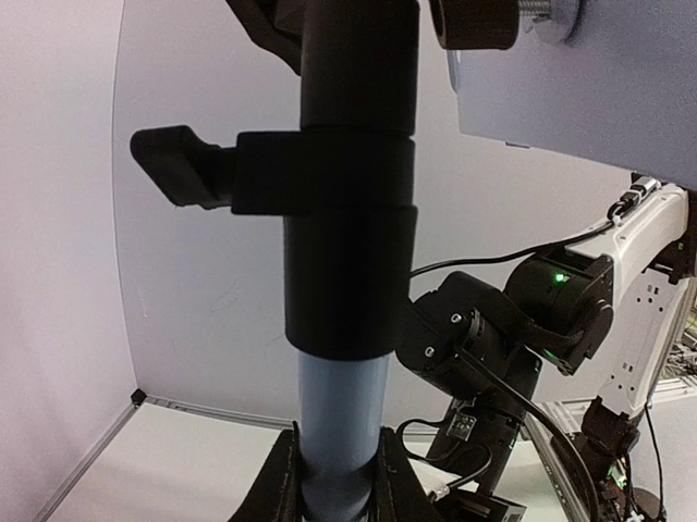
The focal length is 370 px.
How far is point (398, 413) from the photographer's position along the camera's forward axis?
59.5cm

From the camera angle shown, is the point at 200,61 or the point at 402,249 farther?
the point at 200,61

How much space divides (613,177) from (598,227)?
1.109 feet

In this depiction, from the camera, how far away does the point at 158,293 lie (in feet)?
1.881

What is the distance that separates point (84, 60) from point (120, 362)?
0.511m

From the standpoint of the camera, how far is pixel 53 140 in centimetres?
38.1

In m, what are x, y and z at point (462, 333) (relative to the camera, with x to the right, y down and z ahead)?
(0.068, 0.043, 0.194)

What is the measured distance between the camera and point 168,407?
597 millimetres

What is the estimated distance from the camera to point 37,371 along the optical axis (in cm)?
36.6

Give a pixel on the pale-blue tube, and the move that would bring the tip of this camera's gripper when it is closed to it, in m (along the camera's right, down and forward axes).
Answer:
(343, 419), offset (0.001, -0.020, -0.023)

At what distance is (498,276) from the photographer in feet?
1.770

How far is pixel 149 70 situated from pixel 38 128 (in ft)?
0.671

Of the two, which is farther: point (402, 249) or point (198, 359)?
point (198, 359)

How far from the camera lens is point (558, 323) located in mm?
219

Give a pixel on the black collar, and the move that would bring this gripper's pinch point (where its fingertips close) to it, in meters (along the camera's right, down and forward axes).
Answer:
(349,218), offset (0.002, -0.059, -0.033)

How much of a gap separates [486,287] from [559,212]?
412mm

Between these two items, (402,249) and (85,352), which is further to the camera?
(85,352)

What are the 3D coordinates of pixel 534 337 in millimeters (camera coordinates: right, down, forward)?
(128, 54, 215)

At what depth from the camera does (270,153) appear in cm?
5.9
